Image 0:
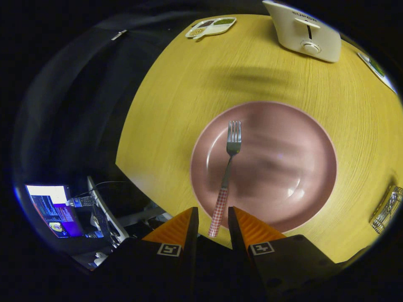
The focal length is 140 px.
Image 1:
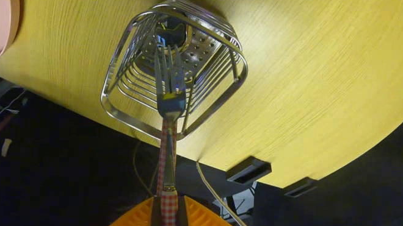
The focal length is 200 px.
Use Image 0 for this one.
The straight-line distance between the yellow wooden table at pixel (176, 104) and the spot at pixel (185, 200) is 0.229 m.
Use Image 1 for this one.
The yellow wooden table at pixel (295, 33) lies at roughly 0.173 m from the camera.
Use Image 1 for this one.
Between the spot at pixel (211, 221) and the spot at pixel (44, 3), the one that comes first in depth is the spot at pixel (211, 221).
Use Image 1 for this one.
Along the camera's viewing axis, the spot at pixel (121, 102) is 0.271 m out.
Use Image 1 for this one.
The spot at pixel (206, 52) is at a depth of 0.199 m.
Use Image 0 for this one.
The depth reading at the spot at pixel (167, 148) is 0.284 m.
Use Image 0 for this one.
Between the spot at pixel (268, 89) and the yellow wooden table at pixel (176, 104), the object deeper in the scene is the yellow wooden table at pixel (176, 104).
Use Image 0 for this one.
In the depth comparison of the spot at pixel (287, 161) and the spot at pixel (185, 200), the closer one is the spot at pixel (287, 161).
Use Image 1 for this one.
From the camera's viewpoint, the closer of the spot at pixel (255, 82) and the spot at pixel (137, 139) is the spot at pixel (255, 82).
